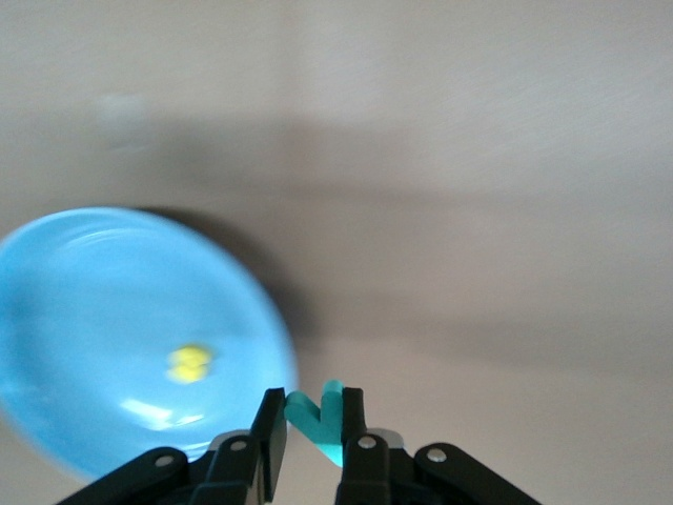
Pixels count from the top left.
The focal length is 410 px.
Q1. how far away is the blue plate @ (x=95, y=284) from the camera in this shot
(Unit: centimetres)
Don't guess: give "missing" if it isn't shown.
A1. 24.7 cm

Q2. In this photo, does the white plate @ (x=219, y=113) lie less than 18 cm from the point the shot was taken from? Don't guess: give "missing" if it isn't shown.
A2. missing

